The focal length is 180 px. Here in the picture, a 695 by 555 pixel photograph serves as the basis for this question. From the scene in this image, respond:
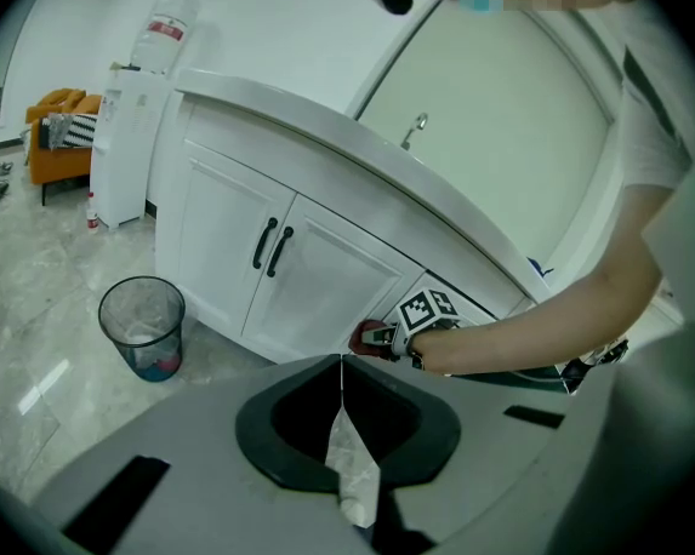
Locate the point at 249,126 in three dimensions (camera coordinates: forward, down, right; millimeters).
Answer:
(232, -261, -167)

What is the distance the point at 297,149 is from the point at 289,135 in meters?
0.030

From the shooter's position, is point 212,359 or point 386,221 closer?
point 386,221

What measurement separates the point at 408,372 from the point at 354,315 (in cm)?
33.1

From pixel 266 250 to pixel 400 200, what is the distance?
0.900ft

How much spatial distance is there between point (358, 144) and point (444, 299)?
0.925 feet

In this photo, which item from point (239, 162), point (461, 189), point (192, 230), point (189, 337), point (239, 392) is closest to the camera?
point (239, 392)

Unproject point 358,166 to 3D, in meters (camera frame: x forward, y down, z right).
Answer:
(0.270, -0.182, 0.020)

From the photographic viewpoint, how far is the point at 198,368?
486mm

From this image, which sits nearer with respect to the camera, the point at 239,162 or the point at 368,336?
the point at 239,162

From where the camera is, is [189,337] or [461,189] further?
[461,189]

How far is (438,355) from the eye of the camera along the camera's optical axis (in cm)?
25.7

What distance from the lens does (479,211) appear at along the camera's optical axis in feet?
0.825

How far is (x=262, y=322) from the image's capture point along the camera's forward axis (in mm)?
448

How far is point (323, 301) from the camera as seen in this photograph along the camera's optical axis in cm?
40.3

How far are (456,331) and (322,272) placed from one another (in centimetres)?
26.4

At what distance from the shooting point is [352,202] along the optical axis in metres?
0.300

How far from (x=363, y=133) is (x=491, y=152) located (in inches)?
37.68

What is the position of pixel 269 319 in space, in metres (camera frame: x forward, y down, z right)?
(0.441, 0.109, -0.198)

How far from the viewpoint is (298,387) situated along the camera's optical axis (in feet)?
0.234

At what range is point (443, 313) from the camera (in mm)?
267

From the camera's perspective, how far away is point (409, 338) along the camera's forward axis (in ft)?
0.928

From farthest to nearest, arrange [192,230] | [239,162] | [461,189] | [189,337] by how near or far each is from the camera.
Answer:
[461,189] → [189,337] → [192,230] → [239,162]
